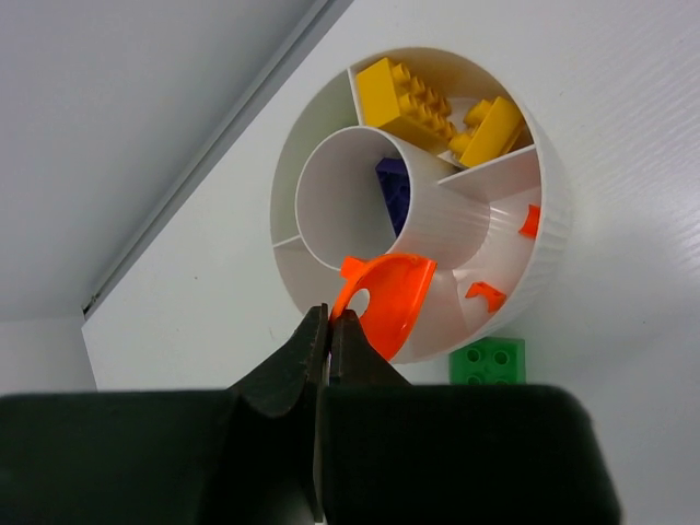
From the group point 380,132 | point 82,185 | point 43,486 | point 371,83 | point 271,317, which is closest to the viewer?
point 43,486

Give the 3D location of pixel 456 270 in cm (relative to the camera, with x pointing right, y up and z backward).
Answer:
(6.1, -0.4, -25.4)

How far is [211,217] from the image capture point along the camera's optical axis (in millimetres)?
426

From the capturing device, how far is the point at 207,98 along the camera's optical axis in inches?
16.42

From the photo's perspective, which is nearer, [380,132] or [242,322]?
[380,132]

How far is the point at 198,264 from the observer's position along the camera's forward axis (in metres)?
0.44

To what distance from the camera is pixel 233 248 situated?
0.41 meters

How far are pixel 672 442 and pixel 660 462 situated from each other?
1.2 cm

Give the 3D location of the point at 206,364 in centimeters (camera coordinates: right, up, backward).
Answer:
(-15.0, -10.3, -43.2)

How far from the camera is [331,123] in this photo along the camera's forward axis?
0.810 ft

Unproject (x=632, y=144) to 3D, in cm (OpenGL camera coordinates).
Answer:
(14.6, 6.2, -22.2)

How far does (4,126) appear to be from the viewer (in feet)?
1.15

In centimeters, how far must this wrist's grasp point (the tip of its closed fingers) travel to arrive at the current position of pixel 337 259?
5.5

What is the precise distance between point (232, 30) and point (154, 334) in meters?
0.33

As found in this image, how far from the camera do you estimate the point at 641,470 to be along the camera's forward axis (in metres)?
0.22

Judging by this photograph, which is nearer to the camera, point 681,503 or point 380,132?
point 380,132

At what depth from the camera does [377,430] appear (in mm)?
31

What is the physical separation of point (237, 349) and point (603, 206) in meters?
0.32

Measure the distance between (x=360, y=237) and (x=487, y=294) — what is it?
0.08 metres

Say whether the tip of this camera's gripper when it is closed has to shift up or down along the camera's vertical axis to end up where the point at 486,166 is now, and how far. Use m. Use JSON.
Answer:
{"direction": "up", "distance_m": 0.058}

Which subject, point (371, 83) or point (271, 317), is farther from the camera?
point (271, 317)

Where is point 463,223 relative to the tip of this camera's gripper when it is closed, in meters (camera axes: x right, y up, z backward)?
(0.062, 0.039, -0.067)

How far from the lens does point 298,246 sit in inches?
9.92

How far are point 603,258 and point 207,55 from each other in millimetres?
354

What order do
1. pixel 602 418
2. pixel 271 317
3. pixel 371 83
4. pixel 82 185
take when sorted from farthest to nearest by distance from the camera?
pixel 82 185 → pixel 271 317 → pixel 602 418 → pixel 371 83

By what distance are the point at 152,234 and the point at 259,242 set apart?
185 mm

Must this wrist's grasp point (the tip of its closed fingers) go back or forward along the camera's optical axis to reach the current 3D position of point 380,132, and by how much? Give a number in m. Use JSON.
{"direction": "forward", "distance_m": 0.027}
